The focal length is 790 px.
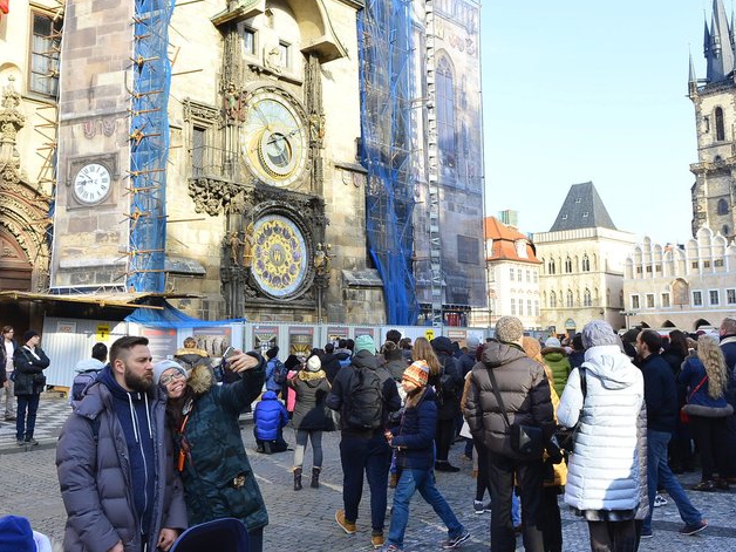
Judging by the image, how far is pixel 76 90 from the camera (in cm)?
2003

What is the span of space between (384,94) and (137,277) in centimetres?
1274

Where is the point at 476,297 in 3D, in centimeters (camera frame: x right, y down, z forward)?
(427, 82, 3136)

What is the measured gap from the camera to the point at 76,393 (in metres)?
7.96

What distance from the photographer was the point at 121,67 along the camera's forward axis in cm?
1937

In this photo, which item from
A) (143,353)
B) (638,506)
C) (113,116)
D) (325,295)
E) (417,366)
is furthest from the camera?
(325,295)

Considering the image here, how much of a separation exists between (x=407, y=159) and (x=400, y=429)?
21469mm

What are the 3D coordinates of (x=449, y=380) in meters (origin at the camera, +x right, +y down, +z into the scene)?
(1.08, 1.39, 10.59)

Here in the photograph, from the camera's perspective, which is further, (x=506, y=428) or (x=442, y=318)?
(x=442, y=318)

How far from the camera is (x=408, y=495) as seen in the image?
6853 millimetres

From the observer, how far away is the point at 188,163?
20.1m

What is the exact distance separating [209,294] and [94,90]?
19.6 ft

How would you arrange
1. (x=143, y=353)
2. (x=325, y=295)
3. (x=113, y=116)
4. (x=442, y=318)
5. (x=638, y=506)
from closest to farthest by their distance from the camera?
(x=143, y=353), (x=638, y=506), (x=113, y=116), (x=325, y=295), (x=442, y=318)

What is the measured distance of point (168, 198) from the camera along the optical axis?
772 inches

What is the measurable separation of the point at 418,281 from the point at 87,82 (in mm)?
13655

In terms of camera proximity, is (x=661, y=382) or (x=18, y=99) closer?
(x=661, y=382)

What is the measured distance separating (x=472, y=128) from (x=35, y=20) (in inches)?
692

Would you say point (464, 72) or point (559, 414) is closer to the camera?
point (559, 414)

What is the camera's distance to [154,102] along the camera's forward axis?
1918 cm

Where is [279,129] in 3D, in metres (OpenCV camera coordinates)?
(-2.62, -4.33, 23.08)

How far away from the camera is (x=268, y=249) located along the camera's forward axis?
22284 millimetres

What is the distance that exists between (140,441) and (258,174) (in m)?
18.6

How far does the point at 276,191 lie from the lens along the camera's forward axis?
879 inches
